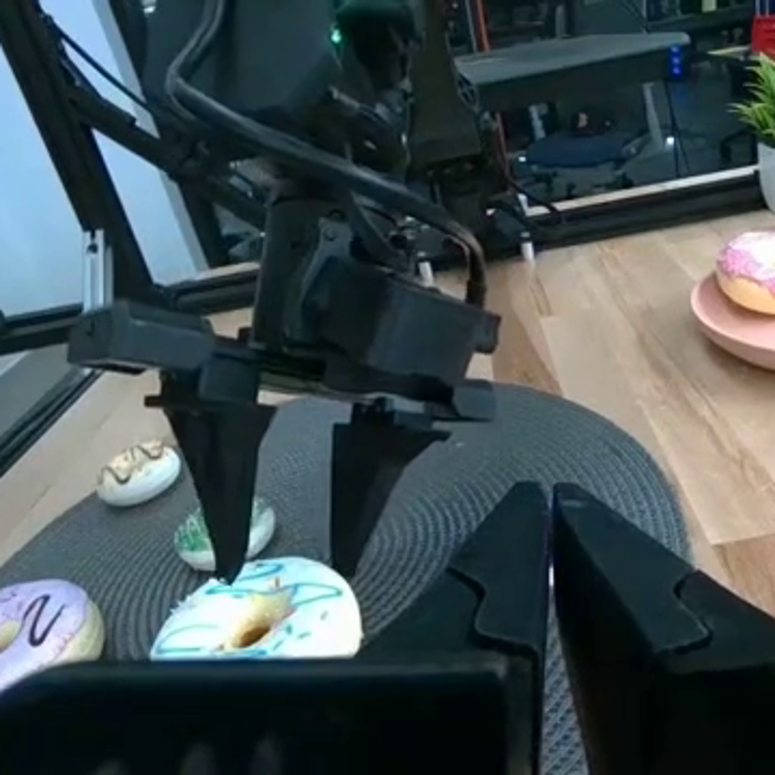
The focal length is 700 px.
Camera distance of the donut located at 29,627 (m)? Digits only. 0.301
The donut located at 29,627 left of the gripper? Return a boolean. True
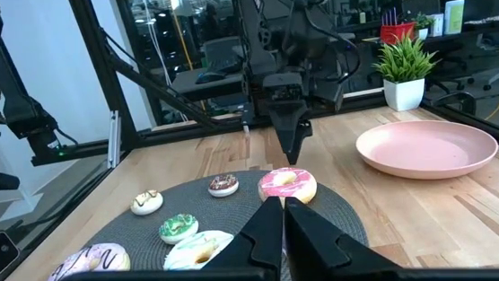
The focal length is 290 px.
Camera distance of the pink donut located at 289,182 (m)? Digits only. 0.425
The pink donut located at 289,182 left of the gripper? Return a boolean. False
